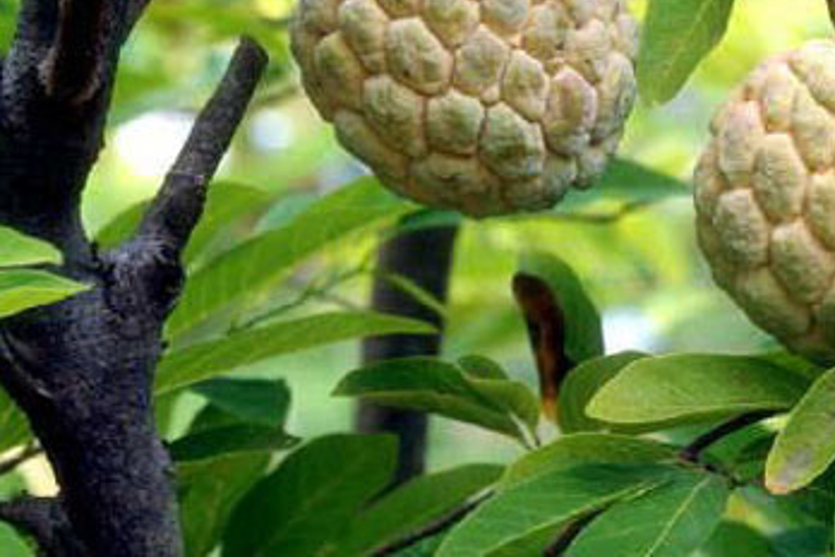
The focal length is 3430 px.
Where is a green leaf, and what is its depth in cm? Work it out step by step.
Position in the image: (274, 344)
Opposite edges: (159, 370), (428, 325)
Apparent span = sqrt((428 - 159)^2 + (370 - 325)^2) = 273 px
Actual span: about 7.2 cm
Depth = focal length * actual span / apparent span = 3430 * 7.2 / 273 = 90.5 cm
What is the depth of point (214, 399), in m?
1.00
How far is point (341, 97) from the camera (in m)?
0.83
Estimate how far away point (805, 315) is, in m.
0.79
